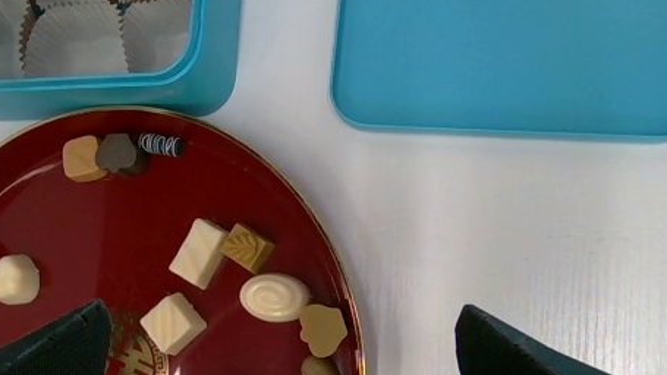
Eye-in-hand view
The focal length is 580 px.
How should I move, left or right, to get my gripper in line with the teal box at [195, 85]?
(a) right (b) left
(b) left
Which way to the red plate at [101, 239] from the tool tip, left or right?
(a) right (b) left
(b) left
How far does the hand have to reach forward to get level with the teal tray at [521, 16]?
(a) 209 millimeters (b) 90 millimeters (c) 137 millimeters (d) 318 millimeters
(a) 209 millimeters
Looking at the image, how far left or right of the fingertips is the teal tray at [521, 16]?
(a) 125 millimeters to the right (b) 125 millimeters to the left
(a) 125 millimeters to the right
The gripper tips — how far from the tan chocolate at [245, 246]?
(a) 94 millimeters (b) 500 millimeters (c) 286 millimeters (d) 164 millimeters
(d) 164 millimeters
